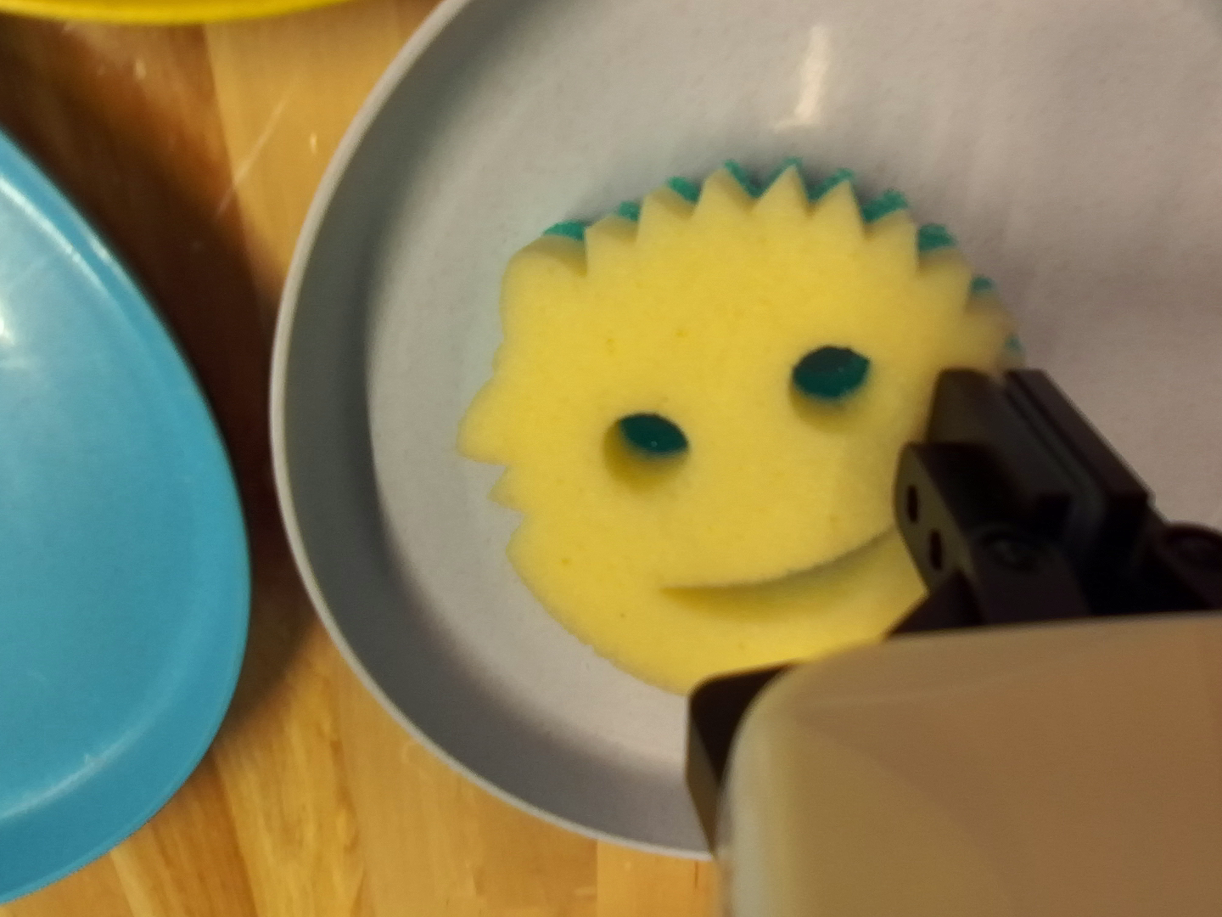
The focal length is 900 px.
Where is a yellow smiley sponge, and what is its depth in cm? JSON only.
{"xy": [737, 383], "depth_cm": 15.6}
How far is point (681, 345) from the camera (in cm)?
15.4
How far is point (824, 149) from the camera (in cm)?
18.3
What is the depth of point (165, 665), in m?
0.22
